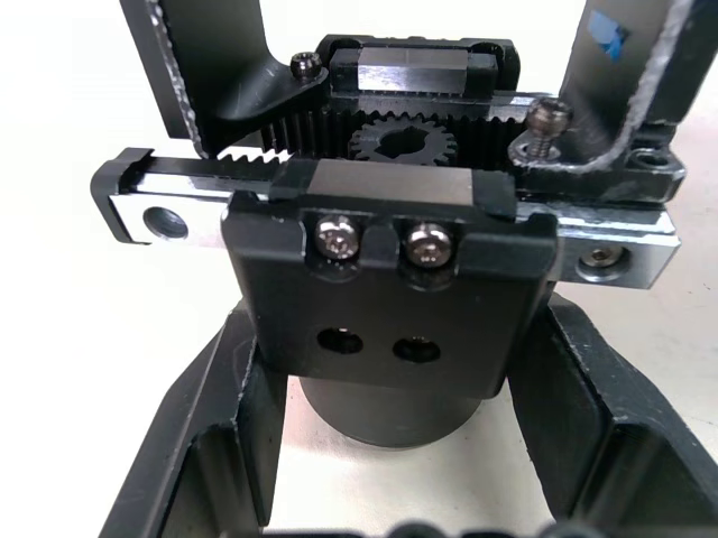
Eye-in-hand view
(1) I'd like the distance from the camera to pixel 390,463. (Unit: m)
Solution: 0.096
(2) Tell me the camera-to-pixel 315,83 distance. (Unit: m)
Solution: 0.071
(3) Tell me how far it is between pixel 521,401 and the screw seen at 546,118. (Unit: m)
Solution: 0.048
